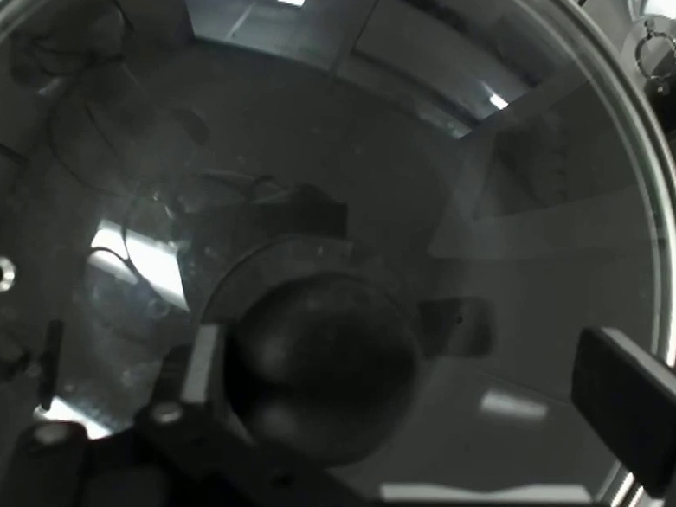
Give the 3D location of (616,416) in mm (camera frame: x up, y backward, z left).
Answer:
(-36, -144, -61)

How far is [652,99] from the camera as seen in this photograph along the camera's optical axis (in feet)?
1.077

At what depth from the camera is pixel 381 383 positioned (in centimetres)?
15.6

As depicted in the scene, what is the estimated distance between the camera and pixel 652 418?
0.131 metres

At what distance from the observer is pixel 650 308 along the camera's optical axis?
212mm

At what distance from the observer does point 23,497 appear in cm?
8.7

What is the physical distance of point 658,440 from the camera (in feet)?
0.421

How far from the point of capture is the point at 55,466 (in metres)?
0.094

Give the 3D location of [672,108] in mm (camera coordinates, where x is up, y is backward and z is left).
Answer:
(71, -330, -162)

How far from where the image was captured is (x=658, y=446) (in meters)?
0.128

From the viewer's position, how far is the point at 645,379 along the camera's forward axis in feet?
0.439
